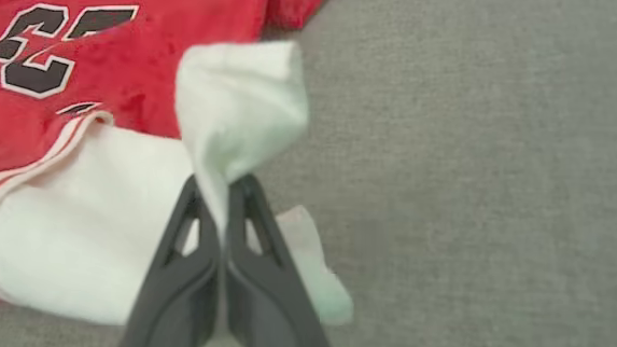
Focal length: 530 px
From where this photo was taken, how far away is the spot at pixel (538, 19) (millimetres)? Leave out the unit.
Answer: 253
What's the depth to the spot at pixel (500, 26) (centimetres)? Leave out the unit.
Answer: 25.2
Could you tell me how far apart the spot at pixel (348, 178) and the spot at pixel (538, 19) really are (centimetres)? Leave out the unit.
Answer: 12.1
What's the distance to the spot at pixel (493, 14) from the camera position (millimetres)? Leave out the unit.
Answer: 257
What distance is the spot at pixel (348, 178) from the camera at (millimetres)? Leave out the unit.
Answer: 207
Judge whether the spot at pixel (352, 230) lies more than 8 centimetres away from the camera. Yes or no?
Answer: yes
